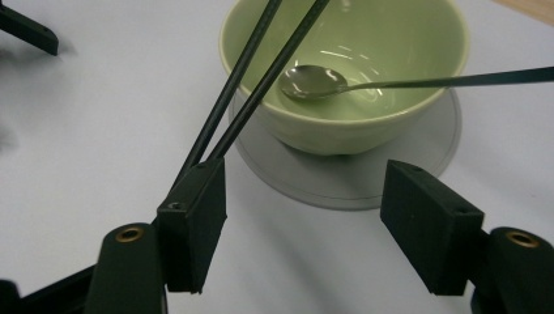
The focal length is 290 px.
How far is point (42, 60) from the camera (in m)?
0.255
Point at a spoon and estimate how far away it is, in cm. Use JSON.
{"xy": [309, 81], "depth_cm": 19.2}
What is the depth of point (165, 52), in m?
0.247
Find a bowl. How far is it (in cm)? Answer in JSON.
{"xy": [379, 39], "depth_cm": 18.7}
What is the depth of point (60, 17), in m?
0.284
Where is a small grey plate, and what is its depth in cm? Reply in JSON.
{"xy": [335, 182], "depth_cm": 17.3}
